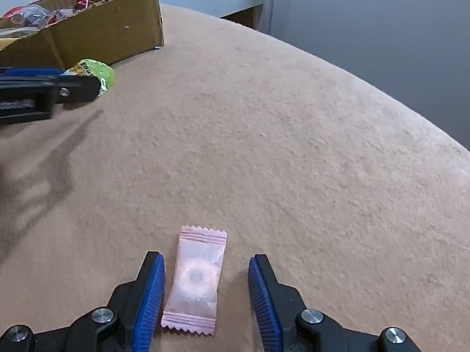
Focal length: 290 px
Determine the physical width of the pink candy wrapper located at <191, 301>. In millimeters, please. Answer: 19
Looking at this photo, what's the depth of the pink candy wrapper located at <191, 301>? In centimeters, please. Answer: 11.5
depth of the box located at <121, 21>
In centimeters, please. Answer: 21.4
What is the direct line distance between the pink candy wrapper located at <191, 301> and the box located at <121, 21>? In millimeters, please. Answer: 228
